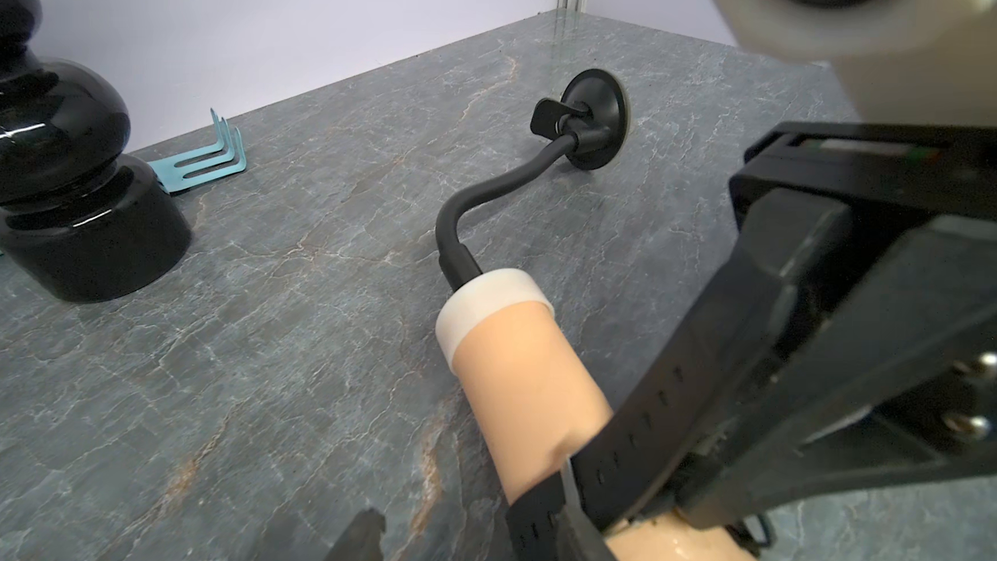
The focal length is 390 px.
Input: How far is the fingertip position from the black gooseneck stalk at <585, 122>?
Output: I'd put it at 28.1 cm.
